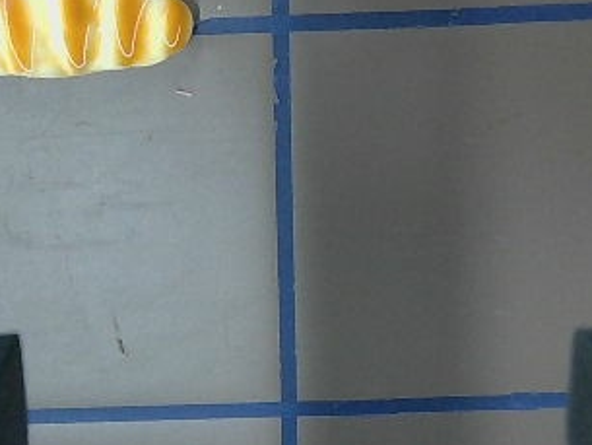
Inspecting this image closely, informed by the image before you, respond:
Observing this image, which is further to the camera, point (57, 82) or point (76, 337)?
point (76, 337)

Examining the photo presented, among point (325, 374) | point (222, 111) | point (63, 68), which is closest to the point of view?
point (63, 68)

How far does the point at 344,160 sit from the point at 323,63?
5.9 cm

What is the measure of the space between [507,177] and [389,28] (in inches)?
4.51

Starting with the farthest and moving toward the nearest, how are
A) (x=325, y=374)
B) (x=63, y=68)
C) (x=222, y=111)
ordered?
(x=325, y=374), (x=222, y=111), (x=63, y=68)

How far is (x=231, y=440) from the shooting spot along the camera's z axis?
23.05 inches

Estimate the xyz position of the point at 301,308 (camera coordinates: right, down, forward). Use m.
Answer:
(0.003, 0.052, 0.565)

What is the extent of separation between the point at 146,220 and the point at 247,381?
0.393 ft

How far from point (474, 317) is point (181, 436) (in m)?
0.196

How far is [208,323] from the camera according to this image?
56.4 cm

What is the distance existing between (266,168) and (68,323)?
0.510 feet

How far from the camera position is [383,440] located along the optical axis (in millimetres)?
592

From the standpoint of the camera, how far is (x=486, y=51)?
0.529m

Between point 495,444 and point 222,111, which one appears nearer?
point 222,111

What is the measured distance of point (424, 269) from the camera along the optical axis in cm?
56.3

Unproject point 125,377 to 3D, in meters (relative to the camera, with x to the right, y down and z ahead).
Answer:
(-0.106, 0.096, 0.571)

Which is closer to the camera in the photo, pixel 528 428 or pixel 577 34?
pixel 577 34

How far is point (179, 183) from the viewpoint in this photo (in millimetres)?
539

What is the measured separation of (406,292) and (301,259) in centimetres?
6.7

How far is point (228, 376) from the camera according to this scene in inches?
22.61

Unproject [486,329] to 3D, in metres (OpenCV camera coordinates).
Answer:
(0.116, 0.064, 0.576)

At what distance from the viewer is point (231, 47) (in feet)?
1.703

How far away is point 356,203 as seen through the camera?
549 mm
